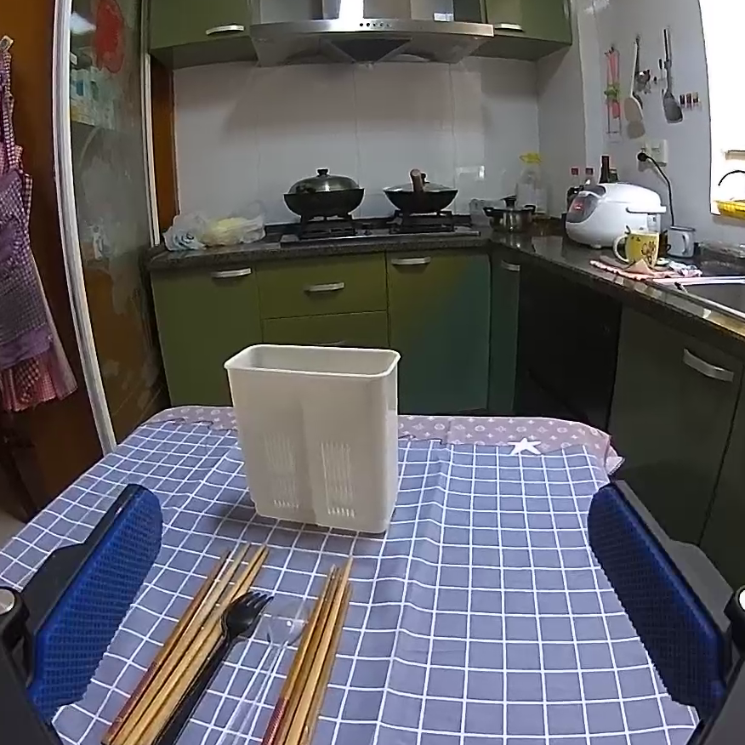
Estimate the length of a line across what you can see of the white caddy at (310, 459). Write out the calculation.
True span ≈ 16.7 cm
Endpoints: (309, 525), (312, 346)
Span in pixels = √((312 - 309)² + (525 - 346)²) = 179 px
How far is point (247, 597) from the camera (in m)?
0.376
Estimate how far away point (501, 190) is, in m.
2.371
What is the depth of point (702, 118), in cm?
130.7
